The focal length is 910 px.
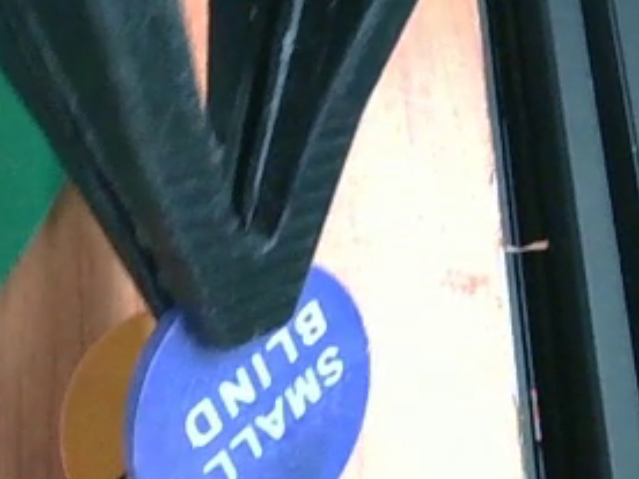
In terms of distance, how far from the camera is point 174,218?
10.9 centimetres

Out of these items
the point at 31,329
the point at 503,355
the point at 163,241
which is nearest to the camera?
the point at 163,241

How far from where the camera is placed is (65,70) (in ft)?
0.328

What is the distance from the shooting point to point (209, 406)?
0.131 metres

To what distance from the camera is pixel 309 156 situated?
0.122 meters

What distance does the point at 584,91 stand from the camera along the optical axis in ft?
0.741

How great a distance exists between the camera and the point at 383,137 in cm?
21.2

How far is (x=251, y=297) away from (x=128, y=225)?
0.019 metres

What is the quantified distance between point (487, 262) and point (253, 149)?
0.096m

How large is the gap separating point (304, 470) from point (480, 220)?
0.089 meters

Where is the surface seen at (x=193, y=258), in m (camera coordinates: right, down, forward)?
(-0.016, 0.002, 0.114)

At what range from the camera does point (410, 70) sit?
220 mm

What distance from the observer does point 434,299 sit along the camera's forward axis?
20.2cm

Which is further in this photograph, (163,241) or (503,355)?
(503,355)

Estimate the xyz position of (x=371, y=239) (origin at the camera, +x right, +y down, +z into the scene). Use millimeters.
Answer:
(11, 0, 204)

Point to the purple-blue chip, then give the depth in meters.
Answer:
[248,403], 0.136 meters

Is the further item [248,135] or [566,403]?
[566,403]
